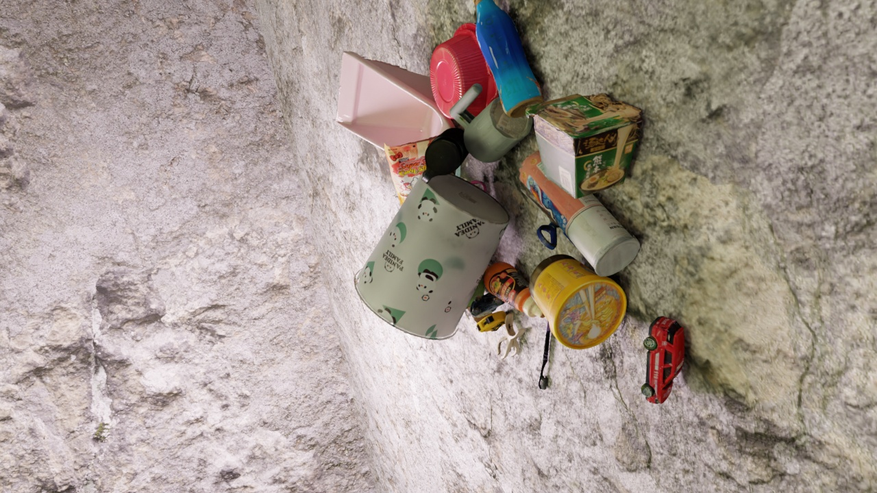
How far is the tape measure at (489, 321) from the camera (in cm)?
128.6
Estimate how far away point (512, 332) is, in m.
1.25
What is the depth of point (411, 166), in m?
1.30
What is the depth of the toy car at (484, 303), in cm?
127.1
